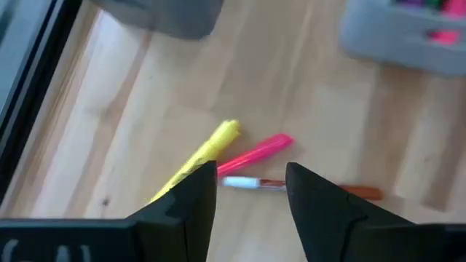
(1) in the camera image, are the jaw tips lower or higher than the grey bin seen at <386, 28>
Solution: Lower.
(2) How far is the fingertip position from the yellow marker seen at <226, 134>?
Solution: 4.4 in.
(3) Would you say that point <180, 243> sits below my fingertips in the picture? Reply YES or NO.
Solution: YES.
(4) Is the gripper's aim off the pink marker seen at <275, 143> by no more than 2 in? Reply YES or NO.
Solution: YES.
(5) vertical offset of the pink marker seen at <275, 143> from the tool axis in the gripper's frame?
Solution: Down 1.0 in.
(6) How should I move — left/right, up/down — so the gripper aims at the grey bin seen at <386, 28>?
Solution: Right 3.7 in; up 2.7 in.
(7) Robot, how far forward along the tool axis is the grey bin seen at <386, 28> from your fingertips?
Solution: 3.1 in.
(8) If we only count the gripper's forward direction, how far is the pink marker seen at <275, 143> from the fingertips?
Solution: 4.0 in.
